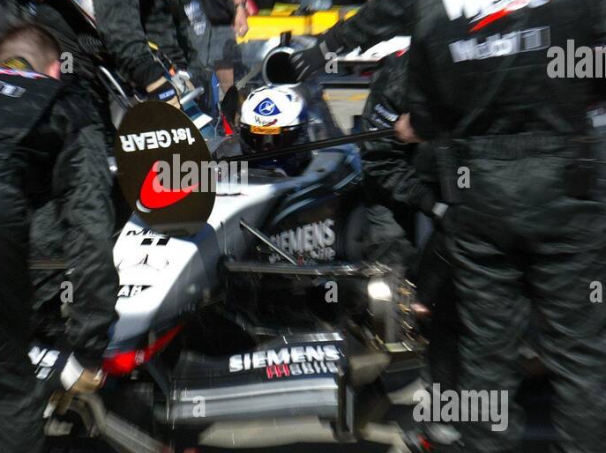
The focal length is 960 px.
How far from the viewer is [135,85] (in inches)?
159

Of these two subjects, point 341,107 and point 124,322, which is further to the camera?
point 341,107

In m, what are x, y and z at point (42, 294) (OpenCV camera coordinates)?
(-0.98, 0.26, 3.53)

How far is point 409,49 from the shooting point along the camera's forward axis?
11.2 feet

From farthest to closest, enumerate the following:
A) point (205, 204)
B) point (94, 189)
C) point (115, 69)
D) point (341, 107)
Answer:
point (341, 107)
point (115, 69)
point (205, 204)
point (94, 189)

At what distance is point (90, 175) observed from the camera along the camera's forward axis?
9.72 feet

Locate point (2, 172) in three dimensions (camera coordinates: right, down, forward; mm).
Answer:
(-892, -161, 2767)

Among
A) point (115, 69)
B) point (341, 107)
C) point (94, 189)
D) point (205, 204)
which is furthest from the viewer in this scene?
point (341, 107)

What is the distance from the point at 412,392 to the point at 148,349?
1.70 metres

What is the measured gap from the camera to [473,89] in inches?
125

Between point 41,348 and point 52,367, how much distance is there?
21 centimetres

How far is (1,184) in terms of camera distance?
108 inches

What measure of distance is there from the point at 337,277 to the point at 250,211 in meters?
0.55

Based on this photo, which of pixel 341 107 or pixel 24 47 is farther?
pixel 341 107

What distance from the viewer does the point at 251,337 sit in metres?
4.10

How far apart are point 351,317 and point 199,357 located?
0.69m

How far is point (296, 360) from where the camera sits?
3543 mm

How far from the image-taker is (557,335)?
3.23 meters

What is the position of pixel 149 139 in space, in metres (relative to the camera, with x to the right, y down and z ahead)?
(-0.56, -0.32, 3.47)

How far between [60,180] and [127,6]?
129 centimetres

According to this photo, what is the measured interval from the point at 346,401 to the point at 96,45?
1.95m

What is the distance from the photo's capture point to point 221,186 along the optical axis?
13.8 feet

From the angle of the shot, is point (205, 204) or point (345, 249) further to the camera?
point (345, 249)
